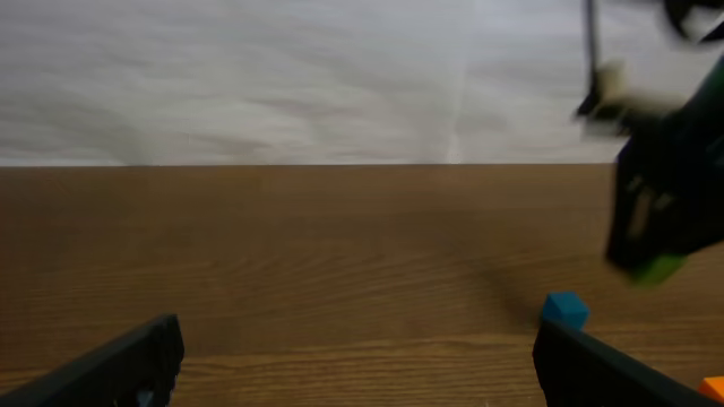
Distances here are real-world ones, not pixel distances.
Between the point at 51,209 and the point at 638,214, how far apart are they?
62.9cm

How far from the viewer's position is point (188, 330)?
0.32 m

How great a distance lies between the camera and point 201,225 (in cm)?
46.2

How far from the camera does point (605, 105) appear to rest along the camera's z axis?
265mm

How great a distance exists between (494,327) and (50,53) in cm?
66.8

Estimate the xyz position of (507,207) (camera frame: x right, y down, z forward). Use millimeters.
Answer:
(227, 5, 541)

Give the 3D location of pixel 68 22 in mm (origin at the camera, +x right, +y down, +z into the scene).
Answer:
(-390, -249, 496)

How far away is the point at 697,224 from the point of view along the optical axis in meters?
0.21

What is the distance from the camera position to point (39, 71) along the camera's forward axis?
52.0 centimetres

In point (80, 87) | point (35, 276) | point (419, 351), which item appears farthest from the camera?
point (80, 87)

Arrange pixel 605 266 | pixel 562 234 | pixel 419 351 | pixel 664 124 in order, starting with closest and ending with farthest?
pixel 664 124
pixel 419 351
pixel 605 266
pixel 562 234

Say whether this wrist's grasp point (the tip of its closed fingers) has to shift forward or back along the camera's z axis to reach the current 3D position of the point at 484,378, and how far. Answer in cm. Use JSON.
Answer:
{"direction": "forward", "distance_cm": 19.2}

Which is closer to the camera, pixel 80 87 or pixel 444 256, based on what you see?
pixel 444 256

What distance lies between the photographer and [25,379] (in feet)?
0.89

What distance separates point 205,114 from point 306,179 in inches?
7.49

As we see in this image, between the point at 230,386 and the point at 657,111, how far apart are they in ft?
1.16

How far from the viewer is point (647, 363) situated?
30.7 cm

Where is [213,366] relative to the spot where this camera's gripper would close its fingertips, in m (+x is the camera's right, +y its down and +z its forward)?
(-0.111, 0.092, 0.190)

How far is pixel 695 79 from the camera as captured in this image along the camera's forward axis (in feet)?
2.15

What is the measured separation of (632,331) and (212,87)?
0.61 meters

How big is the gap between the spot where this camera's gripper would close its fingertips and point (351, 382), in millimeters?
210

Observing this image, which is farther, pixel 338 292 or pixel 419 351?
pixel 338 292

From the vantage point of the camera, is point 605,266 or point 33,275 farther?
point 605,266

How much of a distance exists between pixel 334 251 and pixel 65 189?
0.41 metres

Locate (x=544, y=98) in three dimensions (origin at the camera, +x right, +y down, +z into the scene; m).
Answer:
(0.335, -0.185, 0.640)

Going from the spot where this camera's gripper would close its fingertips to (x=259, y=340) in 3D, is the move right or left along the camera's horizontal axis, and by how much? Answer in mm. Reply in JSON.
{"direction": "left", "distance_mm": 80}

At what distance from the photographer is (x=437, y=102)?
621 millimetres
